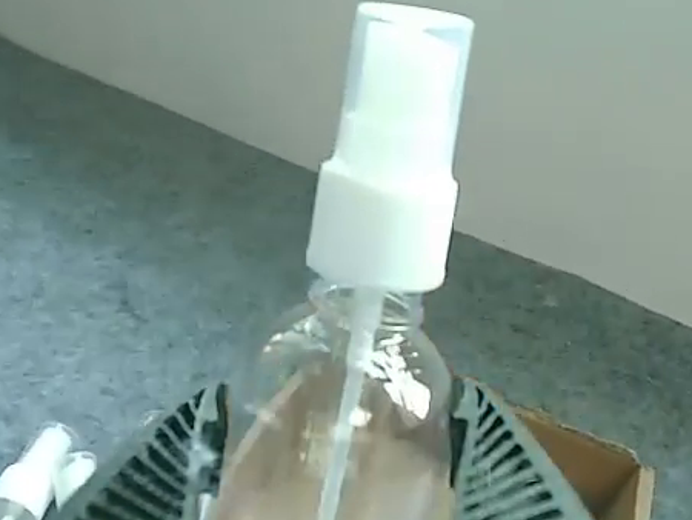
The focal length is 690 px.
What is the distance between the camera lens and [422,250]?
0.113 m

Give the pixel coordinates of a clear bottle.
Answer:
(328,505)

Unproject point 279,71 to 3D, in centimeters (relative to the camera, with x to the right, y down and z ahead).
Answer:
(-4.8, -13.5, 49.7)

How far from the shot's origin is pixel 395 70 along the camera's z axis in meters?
0.105

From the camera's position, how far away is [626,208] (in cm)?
41.4

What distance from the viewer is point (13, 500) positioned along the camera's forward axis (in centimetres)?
26.3

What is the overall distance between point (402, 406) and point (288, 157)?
426 mm

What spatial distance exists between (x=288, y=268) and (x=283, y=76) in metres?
0.154

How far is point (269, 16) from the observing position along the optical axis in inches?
18.86

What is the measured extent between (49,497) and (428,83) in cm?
24.6

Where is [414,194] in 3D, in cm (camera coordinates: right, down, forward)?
(1.1, -1.0, 10.9)

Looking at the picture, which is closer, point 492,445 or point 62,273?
point 492,445

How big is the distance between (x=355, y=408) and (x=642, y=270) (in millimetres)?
359

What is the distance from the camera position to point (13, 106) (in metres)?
0.536

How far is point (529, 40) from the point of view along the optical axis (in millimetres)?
398

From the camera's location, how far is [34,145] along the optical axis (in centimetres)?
49.7

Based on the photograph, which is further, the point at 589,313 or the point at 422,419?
the point at 589,313
